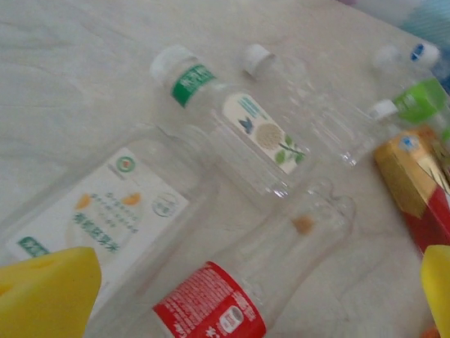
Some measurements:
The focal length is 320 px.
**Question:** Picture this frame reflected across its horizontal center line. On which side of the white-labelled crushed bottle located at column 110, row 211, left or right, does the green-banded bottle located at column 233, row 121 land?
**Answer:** right

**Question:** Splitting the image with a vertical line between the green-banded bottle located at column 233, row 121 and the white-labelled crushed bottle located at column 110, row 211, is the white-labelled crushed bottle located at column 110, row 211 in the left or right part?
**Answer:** left

